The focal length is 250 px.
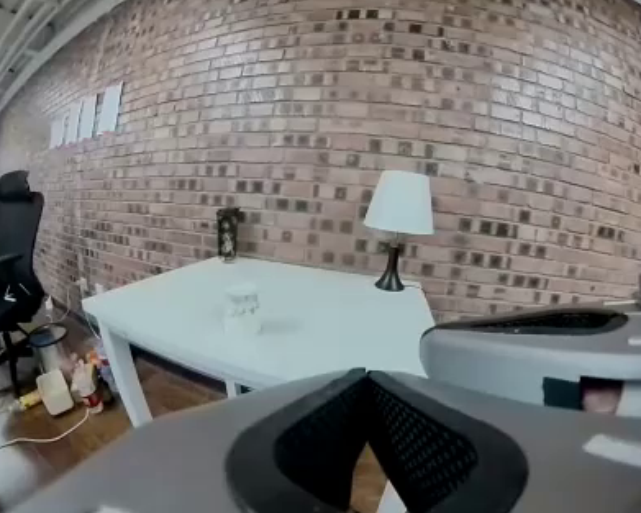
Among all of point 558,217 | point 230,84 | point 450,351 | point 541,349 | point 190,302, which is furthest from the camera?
point 230,84

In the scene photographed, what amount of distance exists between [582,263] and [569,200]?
0.27m

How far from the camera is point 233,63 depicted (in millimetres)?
915

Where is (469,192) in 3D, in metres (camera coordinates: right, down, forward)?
(0.520, -0.229, 0.755)

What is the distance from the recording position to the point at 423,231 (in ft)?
2.14

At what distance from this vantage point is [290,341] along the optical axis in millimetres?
458

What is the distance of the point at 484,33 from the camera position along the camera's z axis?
2.027 feet

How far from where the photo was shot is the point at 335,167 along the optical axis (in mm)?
877

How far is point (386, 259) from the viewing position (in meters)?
0.88

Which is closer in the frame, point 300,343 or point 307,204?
point 300,343

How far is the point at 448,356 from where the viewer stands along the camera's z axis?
0.08 m

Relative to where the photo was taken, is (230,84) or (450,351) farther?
(230,84)

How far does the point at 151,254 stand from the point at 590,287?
2.09 m

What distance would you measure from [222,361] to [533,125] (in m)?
1.17

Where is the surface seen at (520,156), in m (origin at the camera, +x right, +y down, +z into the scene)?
(0.709, -0.369, 0.676)

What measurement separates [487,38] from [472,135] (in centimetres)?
43.2

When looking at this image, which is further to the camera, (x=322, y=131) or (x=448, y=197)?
(x=322, y=131)

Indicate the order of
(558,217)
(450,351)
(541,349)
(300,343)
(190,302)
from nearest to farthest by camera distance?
1. (541,349)
2. (450,351)
3. (300,343)
4. (190,302)
5. (558,217)

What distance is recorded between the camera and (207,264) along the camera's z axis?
90.3 centimetres

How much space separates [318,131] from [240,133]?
34.0cm

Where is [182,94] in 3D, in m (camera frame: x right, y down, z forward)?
(-0.682, -0.758, 1.011)

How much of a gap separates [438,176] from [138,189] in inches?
56.70

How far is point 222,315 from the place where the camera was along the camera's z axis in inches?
21.26
